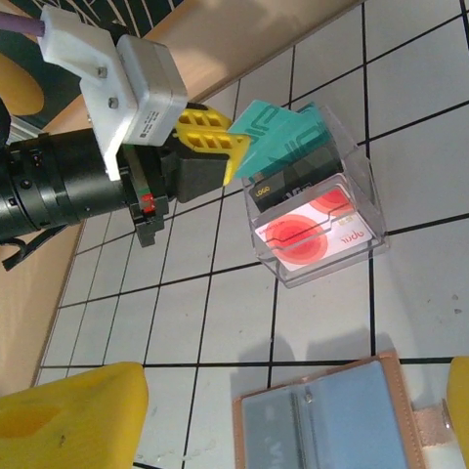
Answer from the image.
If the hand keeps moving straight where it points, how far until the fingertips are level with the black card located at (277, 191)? About 25.6 cm.
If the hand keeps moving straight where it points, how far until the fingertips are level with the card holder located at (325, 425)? About 12.3 cm.
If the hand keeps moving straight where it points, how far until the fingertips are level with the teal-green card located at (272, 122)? About 23.9 cm.
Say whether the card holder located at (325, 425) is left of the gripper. No.
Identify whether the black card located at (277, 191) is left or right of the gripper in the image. Left.
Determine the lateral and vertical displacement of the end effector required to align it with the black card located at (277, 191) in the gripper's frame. Left by 1.1 cm / down by 4.2 cm.
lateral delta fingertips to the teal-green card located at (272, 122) Left by 1.4 cm.
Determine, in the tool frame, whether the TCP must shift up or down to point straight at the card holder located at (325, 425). Down.
